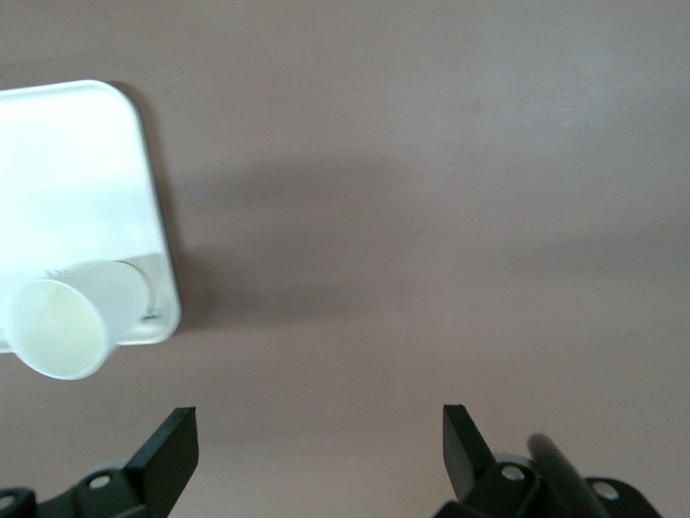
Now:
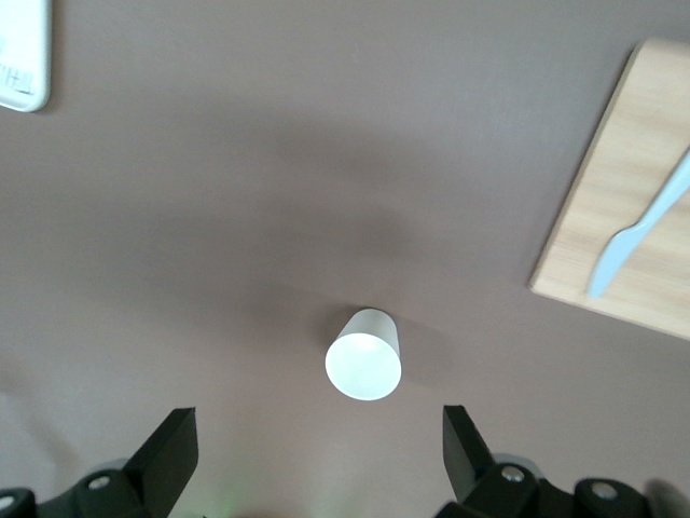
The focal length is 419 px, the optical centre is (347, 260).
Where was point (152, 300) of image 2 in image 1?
[372, 498]
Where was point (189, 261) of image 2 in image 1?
[410, 437]
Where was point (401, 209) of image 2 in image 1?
[676, 277]
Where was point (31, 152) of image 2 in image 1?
[174, 383]
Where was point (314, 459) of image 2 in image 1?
out of view
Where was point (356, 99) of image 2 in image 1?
[582, 172]
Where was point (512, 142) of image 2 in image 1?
out of view
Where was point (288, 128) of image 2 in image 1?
[502, 238]
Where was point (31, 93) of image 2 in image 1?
[157, 315]
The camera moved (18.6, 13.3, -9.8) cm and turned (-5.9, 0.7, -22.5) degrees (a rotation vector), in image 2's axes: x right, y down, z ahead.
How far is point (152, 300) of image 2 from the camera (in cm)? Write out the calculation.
Same point in image 1: (372, 498)
Lens distortion: small
Corrected for the turn = (372, 498) rotated by (5.9, -0.7, 22.5) degrees = (286, 436)
Parallax in y = 436 − 300 = 136 px
Pixels from centre = 436 − 260 = 176 px
Depth = (focal length × move down − pixels from centre × move ahead) ÷ parallax = (419 × 13.3 − 176 × (-9.8)) ÷ 136 = (5572.7 − (-1724.8)) ÷ 136 = 7297.5 ÷ 136 = 53.7 cm
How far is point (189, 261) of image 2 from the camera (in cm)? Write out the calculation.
Same point in image 1: (410, 437)
Lens distortion: small
Corrected for the turn = (410, 437) rotated by (5.9, -0.7, 22.5) degrees = (341, 398)
Parallax in x = 341 − 189 = 152 px
Pixels from centre = 341 − 347 = -6 px
Depth = (focal length × move right − pixels from centre × move ahead) ÷ parallax = (419 × 18.6 − (-6) × (-9.8)) ÷ 152 = (7793.4 − 58.8) ÷ 152 = 7734.6 ÷ 152 = 50.9 cm
